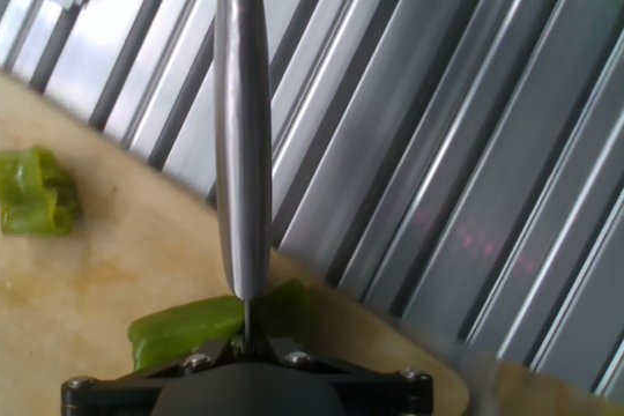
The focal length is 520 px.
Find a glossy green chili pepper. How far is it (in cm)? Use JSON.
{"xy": [35, 186], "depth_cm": 25.8}
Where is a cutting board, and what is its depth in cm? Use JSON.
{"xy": [12, 307], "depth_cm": 28.5}
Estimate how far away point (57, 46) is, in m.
0.298
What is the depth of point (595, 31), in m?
0.281
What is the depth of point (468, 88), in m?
0.286
